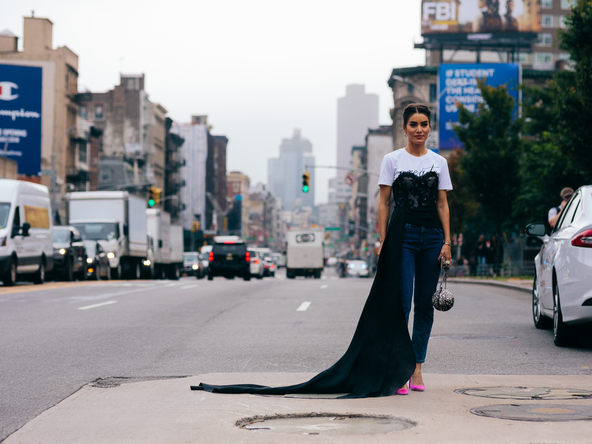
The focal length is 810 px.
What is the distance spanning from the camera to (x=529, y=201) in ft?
120

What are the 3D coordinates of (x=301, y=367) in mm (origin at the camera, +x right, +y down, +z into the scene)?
(46, 1284, 7158)

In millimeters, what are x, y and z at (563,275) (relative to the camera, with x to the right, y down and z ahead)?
(2730, 550, 8312)

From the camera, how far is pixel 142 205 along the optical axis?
34.0m

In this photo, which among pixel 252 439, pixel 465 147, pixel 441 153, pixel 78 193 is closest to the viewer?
pixel 252 439

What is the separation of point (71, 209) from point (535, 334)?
24.8 m

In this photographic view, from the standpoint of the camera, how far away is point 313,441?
418cm

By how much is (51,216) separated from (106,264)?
19.1 ft

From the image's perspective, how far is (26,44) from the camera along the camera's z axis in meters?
70.4

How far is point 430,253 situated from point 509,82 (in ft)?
135

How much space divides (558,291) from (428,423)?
4395mm

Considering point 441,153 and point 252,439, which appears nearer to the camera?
point 252,439

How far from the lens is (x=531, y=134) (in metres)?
40.4

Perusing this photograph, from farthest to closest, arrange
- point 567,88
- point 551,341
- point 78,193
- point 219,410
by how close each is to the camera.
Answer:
point 78,193, point 567,88, point 551,341, point 219,410

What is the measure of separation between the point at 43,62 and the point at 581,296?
67.7 metres

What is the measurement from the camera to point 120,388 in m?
6.09

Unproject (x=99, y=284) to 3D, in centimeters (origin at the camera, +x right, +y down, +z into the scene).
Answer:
(-558, 178, 2297)

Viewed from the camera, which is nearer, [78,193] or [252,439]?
[252,439]

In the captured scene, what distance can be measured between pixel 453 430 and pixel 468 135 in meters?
35.2

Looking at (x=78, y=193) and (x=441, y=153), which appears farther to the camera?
(x=441, y=153)

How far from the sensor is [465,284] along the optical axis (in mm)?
30764

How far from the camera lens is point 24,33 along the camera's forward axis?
71.1m

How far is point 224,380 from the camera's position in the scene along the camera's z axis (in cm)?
623
